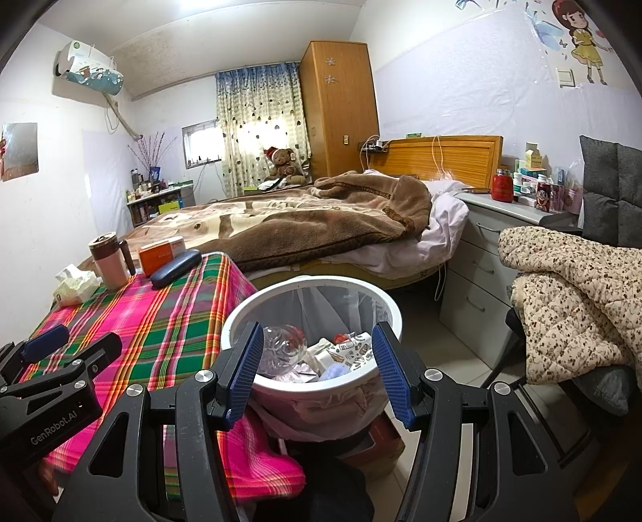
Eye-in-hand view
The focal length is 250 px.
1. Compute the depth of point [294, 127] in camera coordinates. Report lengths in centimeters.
253.5 centimeters
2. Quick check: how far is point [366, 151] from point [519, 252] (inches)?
70.9 inches
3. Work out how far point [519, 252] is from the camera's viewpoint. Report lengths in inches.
16.5 inches
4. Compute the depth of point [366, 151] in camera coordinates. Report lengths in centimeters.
194.5 centimeters
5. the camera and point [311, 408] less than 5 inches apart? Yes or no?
no
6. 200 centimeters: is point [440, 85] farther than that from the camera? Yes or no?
no
